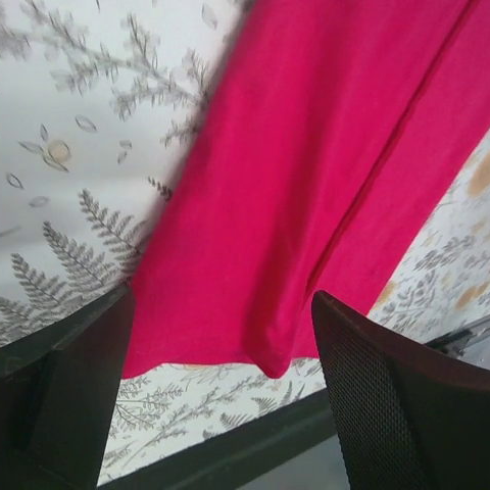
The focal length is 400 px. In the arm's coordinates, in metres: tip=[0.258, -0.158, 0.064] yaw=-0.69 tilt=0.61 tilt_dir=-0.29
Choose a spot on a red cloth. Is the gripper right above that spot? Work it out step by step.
Red cloth: pixel (351, 107)
Where the gripper would land: (161, 233)
Offset right in the image ≈ 0.113 m
Offset up in the image ≈ 0.037 m
Image right, in the arm's axes = (cos(yaw), sin(yaw)) = (cos(-0.69), sin(-0.69)) = (0.771, -0.637)
Image up, in the arm's axes = (-sin(yaw), cos(yaw)) = (0.637, 0.771)
Move = offset right × image right + offset up × image up = 0.113 × (0.771, -0.637) + 0.037 × (0.637, 0.771) = (0.111, -0.043) m
Goal = tip + move = (0.258, -0.158) + (0.111, -0.043) = (0.369, -0.201) m
Distance to move = √(0.111² + (-0.043)²) = 0.119 m
Lined up (within 0.02 m)? 0.119 ≥ 0.02, so no
